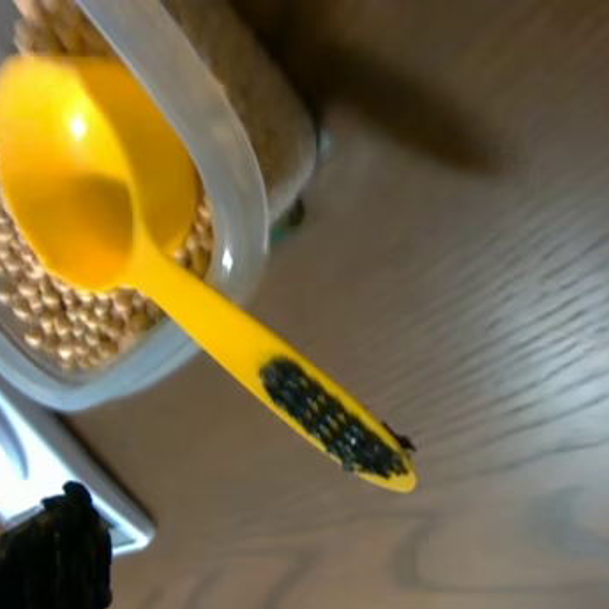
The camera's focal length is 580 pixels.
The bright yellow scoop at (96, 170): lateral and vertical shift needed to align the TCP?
Left by 0.082 m, then up by 0.039 m

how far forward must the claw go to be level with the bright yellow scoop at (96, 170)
0.101 m

